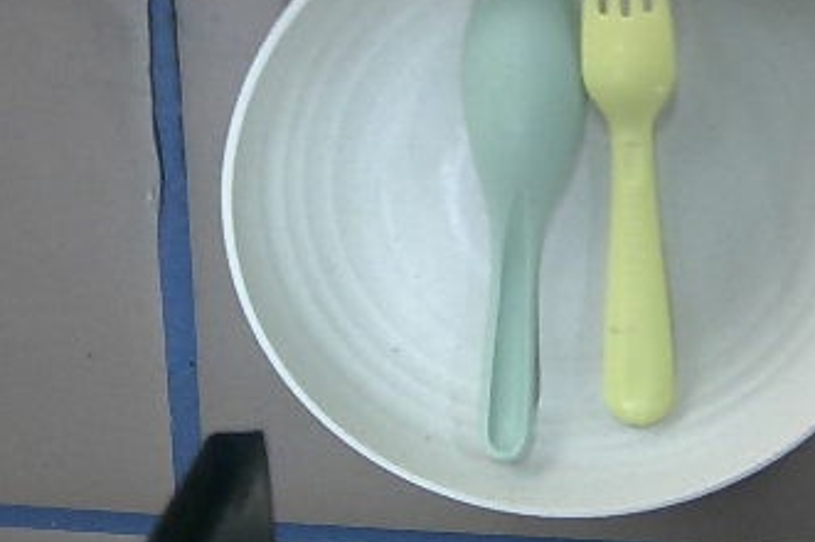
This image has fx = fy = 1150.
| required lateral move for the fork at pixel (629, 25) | right |
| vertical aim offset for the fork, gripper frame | up: 46 millimeters |
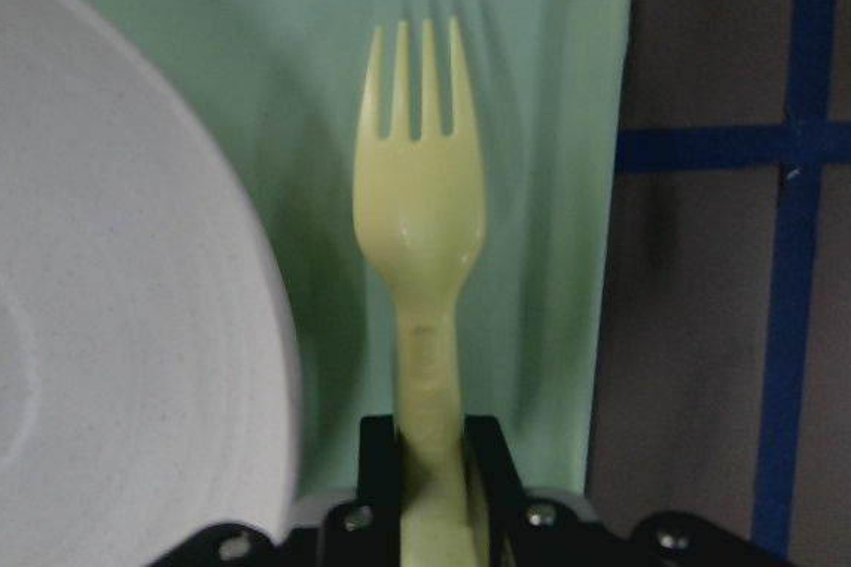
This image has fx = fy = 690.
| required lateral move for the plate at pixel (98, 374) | left |
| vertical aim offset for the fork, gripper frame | up: 65 millimeters |
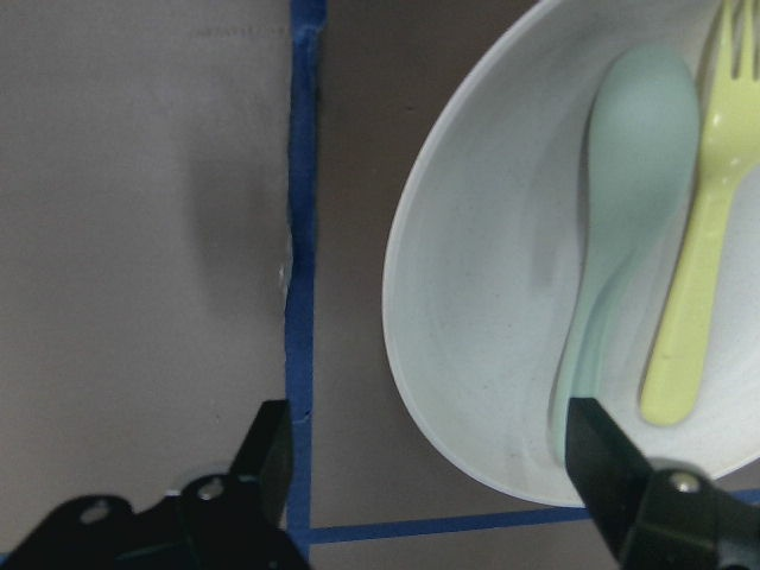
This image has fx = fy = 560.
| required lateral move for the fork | right |
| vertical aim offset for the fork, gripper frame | up: 76 millimeters |
